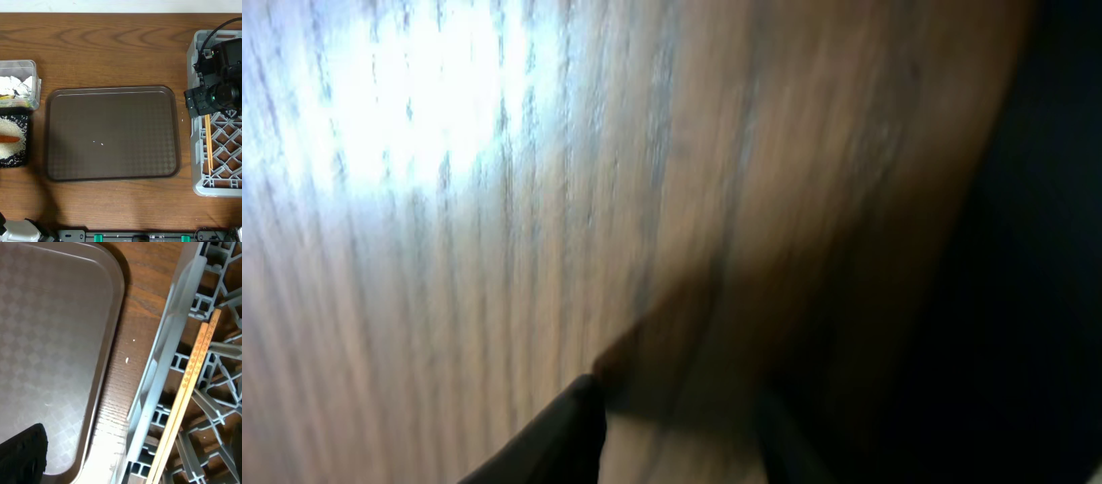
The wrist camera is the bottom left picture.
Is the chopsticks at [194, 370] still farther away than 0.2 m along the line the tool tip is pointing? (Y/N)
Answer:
N
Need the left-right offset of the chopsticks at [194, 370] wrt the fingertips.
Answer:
6.3 cm right
